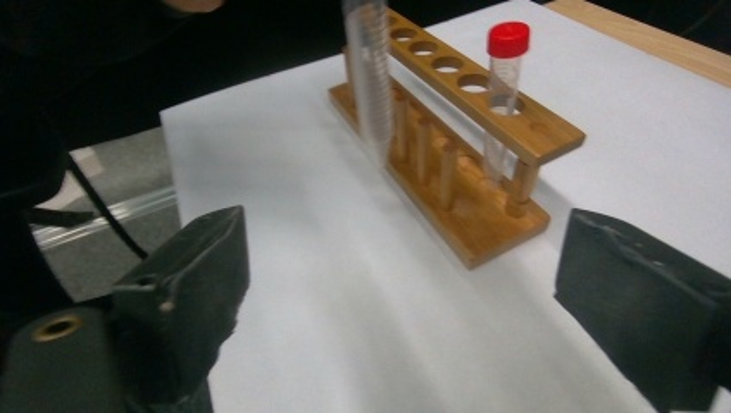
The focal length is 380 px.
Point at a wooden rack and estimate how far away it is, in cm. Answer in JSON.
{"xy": [485, 217], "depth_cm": 26.0}
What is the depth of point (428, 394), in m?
0.203
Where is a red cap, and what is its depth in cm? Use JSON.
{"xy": [509, 36], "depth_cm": 18.8}
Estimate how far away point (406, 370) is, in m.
0.212
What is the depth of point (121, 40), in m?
0.219
